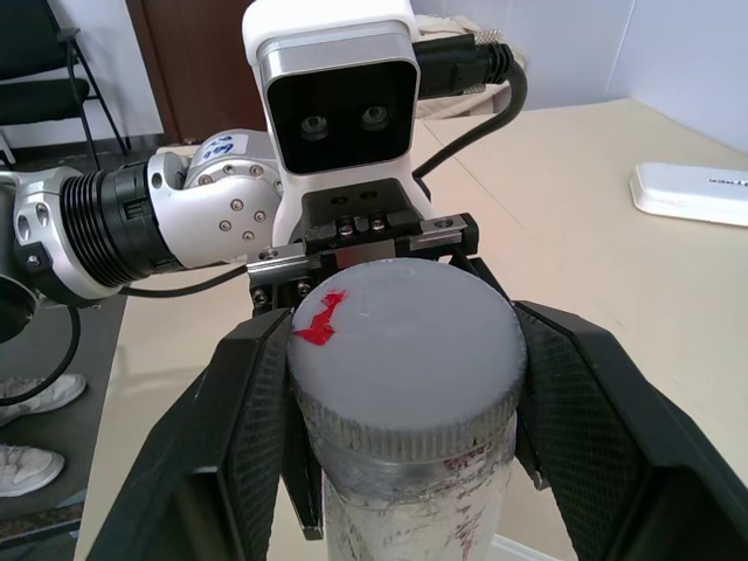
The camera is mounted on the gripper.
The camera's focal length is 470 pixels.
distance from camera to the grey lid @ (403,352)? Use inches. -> About 3.5in.
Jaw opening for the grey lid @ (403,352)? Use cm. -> It's about 4.5cm across.
